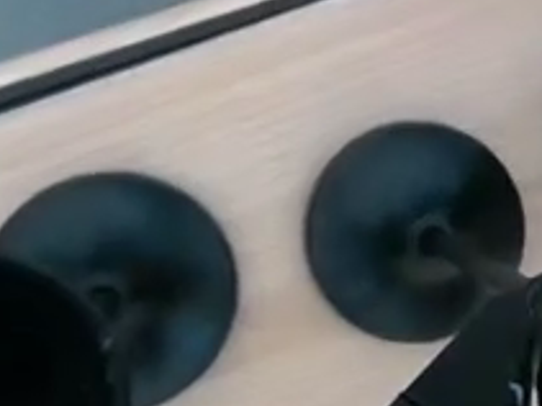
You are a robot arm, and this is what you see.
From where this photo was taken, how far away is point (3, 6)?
122.5 centimetres from the camera.
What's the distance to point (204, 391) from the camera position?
That's 25.8 centimetres.
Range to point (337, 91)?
The depth is 26.0 centimetres.
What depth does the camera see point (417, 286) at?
Somewhere near 25.2 centimetres.
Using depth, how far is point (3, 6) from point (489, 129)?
About 107.7 centimetres apart.
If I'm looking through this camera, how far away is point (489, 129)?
About 26.3 centimetres from the camera.
